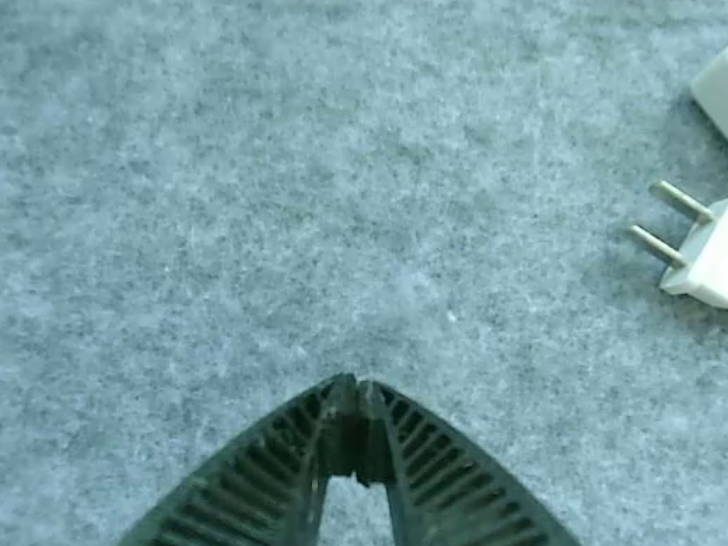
From the loose white two-prong plug located at (724,265) to the spot at pixel (298,360) it is 9.8 cm.
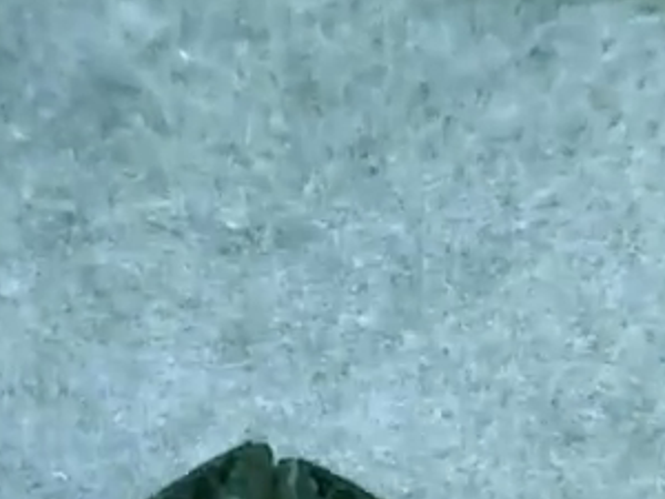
From the spot at pixel (322,158) to the spot at pixel (176,236) it is 3.2 cm.
